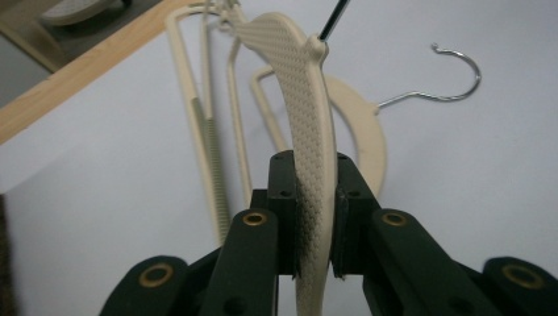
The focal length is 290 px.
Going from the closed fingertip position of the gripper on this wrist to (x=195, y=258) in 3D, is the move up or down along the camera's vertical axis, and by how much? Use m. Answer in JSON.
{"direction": "down", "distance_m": 0.056}

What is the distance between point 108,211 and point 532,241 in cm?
26.1

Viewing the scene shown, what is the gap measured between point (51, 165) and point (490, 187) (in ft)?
1.064

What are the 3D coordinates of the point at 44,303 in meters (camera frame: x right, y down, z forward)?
(-0.152, 0.095, 0.184)

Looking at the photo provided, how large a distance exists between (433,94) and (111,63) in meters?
0.330

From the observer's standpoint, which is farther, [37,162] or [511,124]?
[37,162]

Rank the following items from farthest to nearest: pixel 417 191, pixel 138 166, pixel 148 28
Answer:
pixel 148 28 → pixel 138 166 → pixel 417 191

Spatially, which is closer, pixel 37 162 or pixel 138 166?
pixel 138 166

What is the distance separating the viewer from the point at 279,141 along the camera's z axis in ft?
0.661

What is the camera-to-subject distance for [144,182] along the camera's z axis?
0.212 metres

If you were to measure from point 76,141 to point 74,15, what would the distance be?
1.578 metres

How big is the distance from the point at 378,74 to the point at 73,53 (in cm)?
169.5

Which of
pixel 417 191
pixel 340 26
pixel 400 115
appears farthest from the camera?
pixel 340 26

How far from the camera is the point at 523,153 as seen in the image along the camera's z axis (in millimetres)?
164

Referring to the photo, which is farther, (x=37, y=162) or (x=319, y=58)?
(x=37, y=162)

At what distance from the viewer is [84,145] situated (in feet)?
0.800

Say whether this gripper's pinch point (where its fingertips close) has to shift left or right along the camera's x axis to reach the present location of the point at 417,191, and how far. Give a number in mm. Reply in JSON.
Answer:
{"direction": "right", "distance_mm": 72}

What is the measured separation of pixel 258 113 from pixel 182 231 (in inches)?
3.95

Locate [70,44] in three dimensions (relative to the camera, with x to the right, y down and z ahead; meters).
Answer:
(-1.072, -0.584, 1.456)

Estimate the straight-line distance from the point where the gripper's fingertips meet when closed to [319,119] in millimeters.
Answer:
42

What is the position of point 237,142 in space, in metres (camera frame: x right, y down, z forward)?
(-0.030, -0.011, 0.210)

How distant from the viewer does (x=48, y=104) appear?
0.311 metres

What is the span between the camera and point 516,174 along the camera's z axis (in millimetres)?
160

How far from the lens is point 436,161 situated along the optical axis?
173 millimetres

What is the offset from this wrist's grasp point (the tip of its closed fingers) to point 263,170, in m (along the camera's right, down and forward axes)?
(-0.020, 0.002, 0.082)

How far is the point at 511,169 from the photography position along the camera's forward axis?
0.162m

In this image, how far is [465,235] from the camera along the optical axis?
15.1 centimetres
